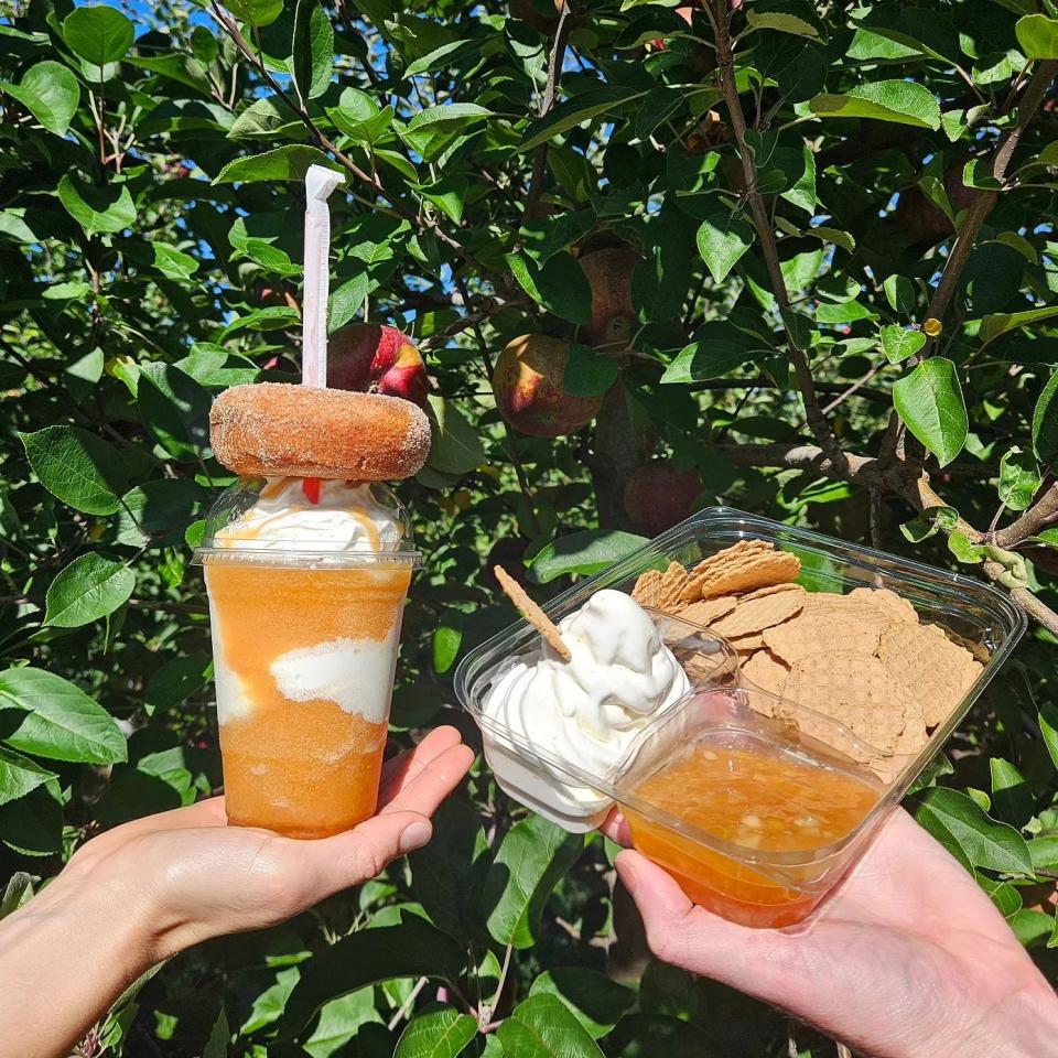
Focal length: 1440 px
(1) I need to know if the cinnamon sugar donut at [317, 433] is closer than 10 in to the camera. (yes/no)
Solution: no
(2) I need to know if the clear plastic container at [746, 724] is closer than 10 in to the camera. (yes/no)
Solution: no
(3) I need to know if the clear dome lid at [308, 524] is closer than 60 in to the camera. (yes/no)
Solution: yes
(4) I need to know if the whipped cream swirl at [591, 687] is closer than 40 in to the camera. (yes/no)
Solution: yes
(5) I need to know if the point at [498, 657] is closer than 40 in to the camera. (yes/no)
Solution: yes
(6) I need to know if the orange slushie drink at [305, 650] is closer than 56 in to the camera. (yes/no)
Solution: yes
